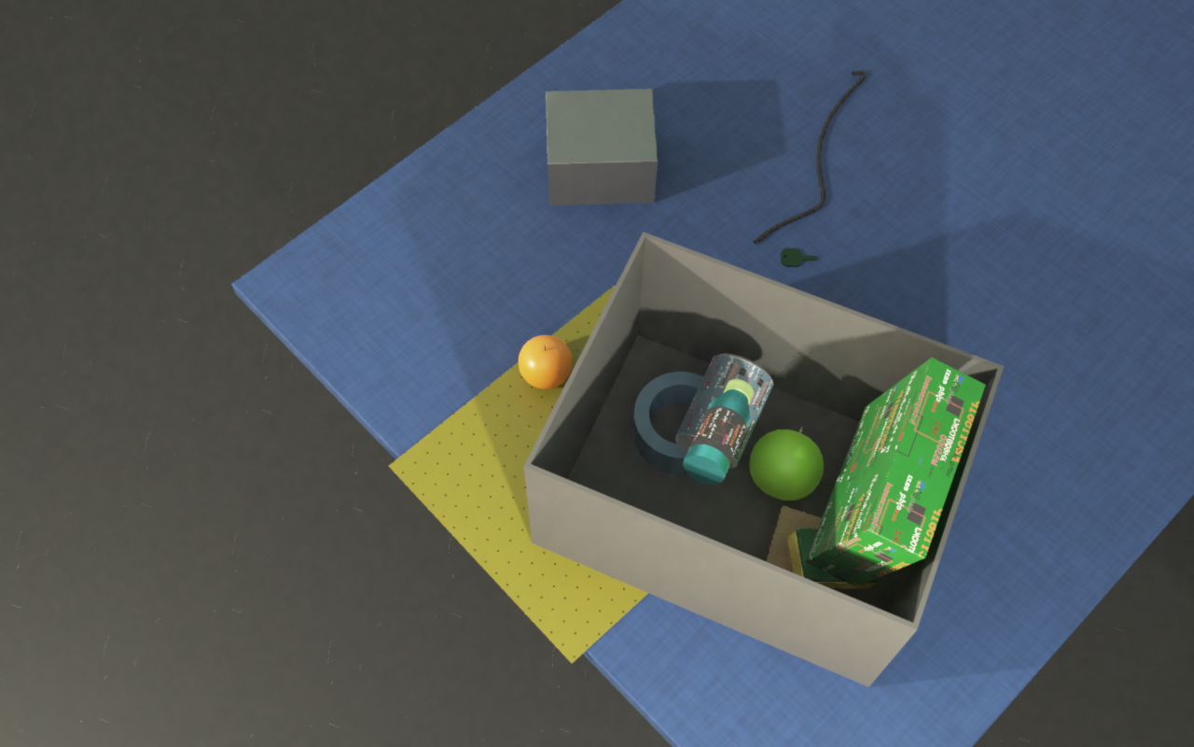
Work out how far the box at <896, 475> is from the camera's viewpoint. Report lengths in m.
1.19
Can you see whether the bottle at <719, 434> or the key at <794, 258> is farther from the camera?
key
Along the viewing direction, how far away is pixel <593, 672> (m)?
2.05
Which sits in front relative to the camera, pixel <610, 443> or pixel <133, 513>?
pixel <610, 443>
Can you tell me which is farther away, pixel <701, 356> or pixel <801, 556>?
pixel <701, 356>
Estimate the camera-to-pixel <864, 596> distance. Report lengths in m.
1.40
